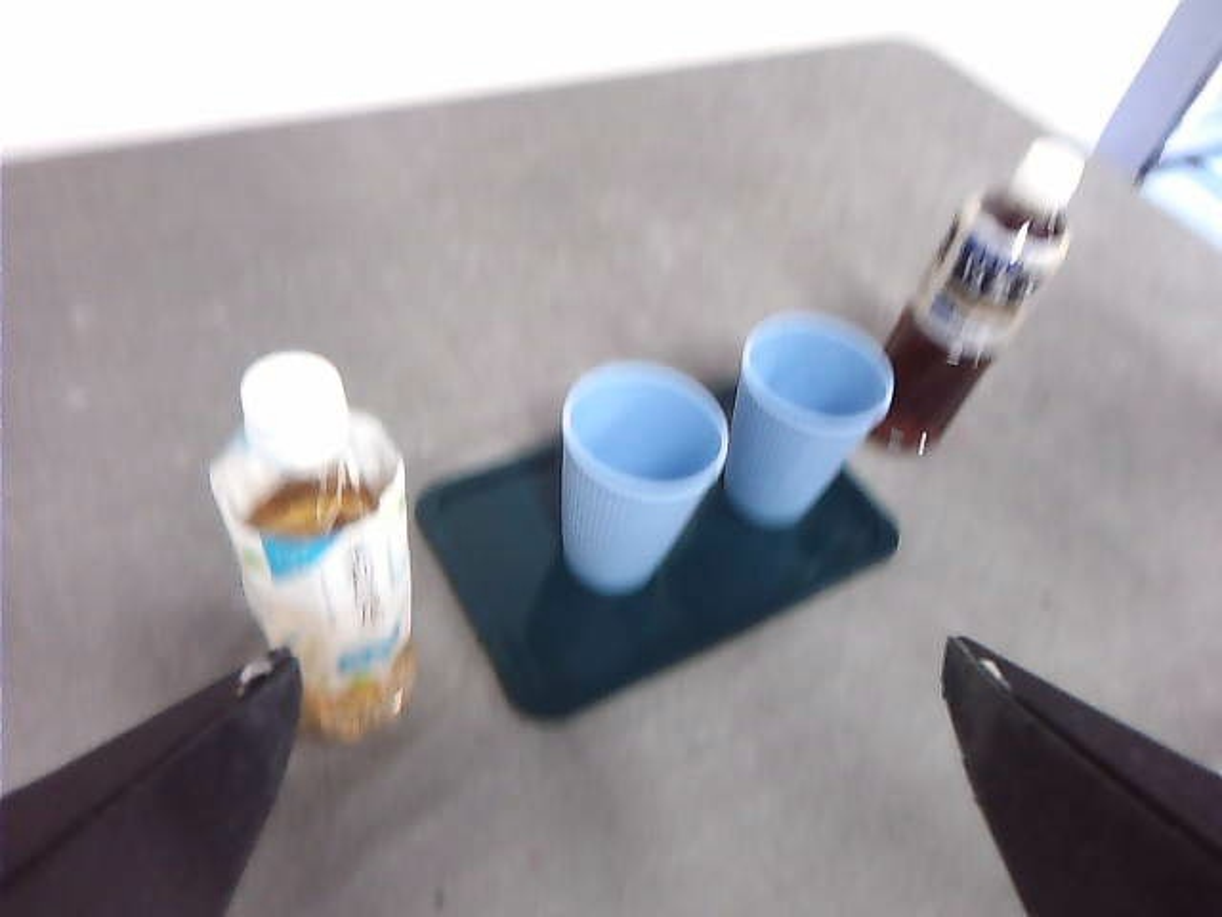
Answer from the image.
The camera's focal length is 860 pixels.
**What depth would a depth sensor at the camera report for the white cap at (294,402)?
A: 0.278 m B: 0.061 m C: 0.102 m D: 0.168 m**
A

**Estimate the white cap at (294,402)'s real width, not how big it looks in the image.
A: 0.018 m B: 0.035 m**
B

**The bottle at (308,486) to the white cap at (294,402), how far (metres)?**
0.035 m

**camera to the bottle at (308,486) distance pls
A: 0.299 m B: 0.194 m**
A

